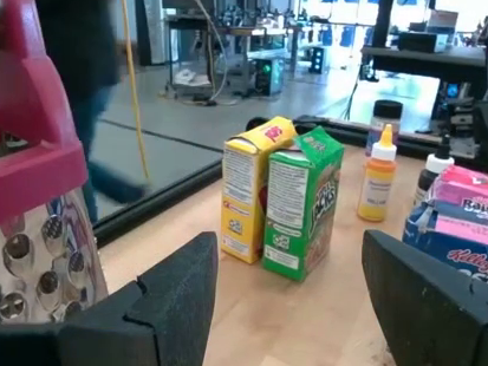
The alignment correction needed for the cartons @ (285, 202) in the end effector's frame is 1.7 centimetres right and 7.8 centimetres down.
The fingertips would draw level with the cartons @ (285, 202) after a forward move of 20.8 centimetres.
